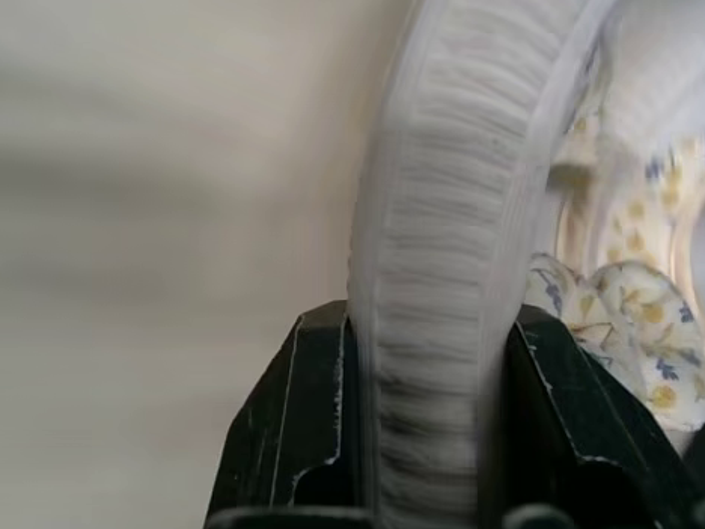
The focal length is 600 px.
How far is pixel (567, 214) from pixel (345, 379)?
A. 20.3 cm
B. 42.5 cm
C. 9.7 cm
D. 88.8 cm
C.
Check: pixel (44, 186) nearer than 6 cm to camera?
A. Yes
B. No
B.
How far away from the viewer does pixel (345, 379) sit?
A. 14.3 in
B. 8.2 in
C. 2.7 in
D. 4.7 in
C.
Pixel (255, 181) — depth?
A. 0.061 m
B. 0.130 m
B.
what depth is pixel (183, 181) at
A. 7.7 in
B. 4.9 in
B.
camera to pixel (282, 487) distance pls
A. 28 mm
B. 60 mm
B.
